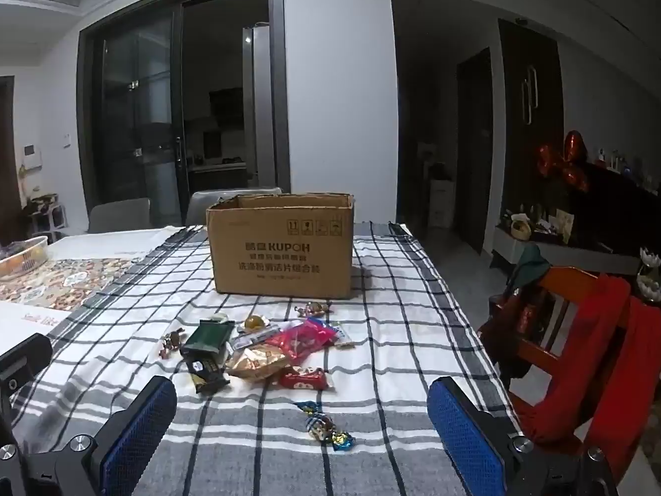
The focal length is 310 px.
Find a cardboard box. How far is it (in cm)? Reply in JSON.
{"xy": [290, 244], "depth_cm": 46.7}
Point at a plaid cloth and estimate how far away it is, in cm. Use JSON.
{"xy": [237, 482], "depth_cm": 21.9}
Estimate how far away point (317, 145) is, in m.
1.533
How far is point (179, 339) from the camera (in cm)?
40.5
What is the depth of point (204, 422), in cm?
27.8
